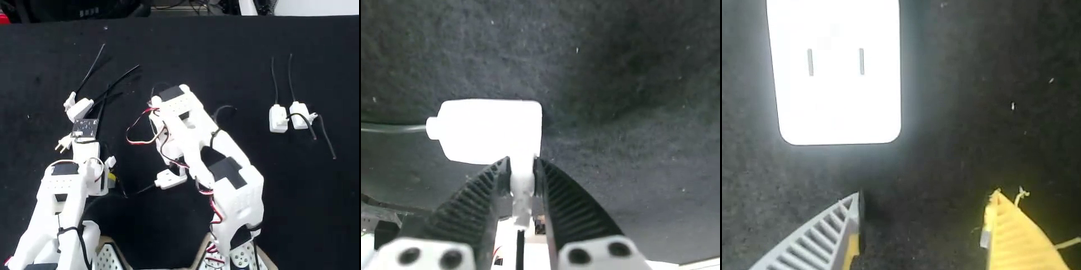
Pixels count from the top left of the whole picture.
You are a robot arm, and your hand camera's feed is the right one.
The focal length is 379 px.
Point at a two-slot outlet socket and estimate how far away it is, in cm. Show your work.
Pixel: (837, 48)
Endpoints: (771, 51), (899, 48)
Apparent span = sqrt((899 - 771)**2 + (51 - 48)**2) = 128 px
Actual span ~ 3.3 cm
Distance = focal length * actual span / apparent span = 379 * 3.3 / 128 = 9.8 cm
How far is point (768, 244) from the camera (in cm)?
12.9
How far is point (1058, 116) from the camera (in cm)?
12.0
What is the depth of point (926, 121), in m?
0.12
